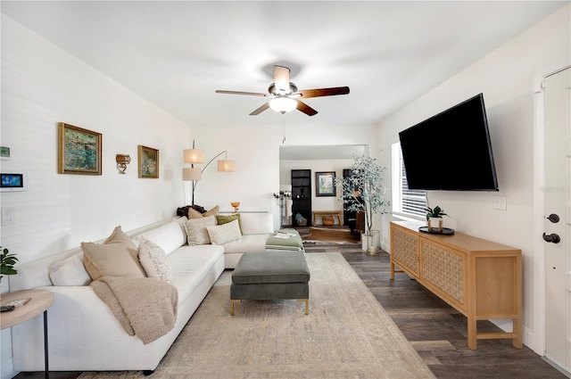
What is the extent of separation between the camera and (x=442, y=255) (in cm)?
231

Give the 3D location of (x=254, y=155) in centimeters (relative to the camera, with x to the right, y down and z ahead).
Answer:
(-65, -71, 513)

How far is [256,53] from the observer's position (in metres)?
2.26

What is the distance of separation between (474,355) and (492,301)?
1.47ft

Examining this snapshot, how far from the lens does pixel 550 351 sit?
187 centimetres

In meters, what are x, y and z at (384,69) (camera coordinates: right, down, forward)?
(1.06, -1.30, 2.62)

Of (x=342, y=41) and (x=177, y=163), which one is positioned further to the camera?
(x=177, y=163)

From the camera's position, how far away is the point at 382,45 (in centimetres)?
218

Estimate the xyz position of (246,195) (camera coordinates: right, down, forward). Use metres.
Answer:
(-0.82, 0.13, 5.15)

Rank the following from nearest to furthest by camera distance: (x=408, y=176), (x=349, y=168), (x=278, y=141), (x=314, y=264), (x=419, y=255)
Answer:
(x=419, y=255) < (x=408, y=176) < (x=314, y=264) < (x=278, y=141) < (x=349, y=168)

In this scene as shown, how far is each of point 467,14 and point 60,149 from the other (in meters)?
3.48

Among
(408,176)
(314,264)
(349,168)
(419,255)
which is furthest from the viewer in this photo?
(349,168)

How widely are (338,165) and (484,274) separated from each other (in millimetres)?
6930

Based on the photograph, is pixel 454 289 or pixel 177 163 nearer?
pixel 454 289

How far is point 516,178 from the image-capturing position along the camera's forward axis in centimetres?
212

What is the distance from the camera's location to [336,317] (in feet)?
8.15

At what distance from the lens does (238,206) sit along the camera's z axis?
5.07 metres

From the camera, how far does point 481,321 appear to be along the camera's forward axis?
7.83ft

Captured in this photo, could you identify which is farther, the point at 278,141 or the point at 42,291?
the point at 278,141

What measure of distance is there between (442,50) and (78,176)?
12.1 ft

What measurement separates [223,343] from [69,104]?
2602 millimetres

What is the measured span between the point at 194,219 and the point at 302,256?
1898 millimetres

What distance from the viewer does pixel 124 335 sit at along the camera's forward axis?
1.75 metres
